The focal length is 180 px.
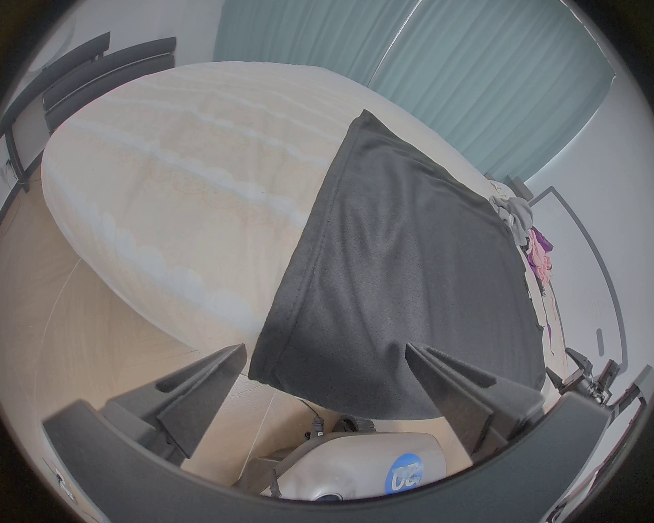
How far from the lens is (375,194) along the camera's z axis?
162 millimetres

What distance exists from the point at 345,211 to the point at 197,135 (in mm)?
162

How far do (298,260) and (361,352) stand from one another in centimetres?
6.6

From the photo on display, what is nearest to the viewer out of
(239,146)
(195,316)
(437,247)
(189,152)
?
(195,316)

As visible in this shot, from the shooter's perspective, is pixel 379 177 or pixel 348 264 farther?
pixel 379 177

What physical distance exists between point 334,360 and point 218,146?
0.191m

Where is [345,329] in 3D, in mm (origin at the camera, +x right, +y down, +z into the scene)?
(11, 38, 96)

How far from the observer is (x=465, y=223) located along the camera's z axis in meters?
0.240

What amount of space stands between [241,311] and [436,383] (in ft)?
0.325

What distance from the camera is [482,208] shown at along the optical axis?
341 millimetres

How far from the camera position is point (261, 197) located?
4.64 inches

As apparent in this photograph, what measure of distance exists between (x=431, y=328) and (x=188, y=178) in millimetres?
214

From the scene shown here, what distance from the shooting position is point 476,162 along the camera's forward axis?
1.208 meters

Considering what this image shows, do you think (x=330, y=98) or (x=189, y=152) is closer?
(x=189, y=152)

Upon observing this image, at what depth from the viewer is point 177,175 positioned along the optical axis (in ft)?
0.325

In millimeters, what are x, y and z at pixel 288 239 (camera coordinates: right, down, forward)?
(-25, -14, 112)

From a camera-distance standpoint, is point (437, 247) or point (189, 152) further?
point (437, 247)

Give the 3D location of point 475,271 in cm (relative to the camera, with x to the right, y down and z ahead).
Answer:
(18.8, 1.2, 18.5)

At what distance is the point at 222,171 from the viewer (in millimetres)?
116

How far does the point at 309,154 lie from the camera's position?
0.544 feet

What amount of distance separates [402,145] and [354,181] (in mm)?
217

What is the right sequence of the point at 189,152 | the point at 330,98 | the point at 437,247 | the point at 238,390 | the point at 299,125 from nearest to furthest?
the point at 189,152 < the point at 437,247 < the point at 299,125 < the point at 330,98 < the point at 238,390

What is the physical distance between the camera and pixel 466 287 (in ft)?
0.524
